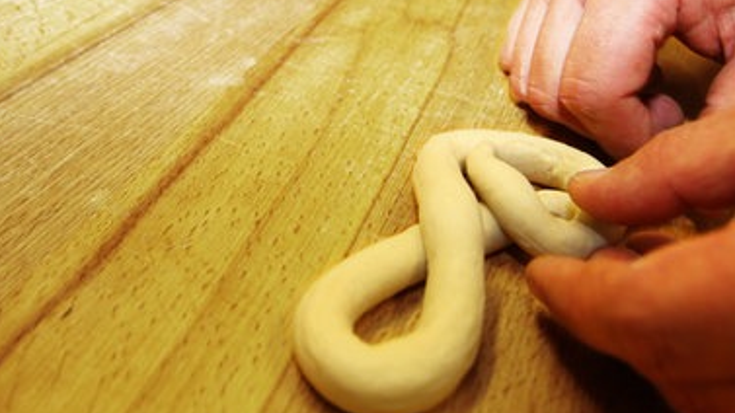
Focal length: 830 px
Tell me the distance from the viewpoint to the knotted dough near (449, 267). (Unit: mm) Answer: 225 mm or so.
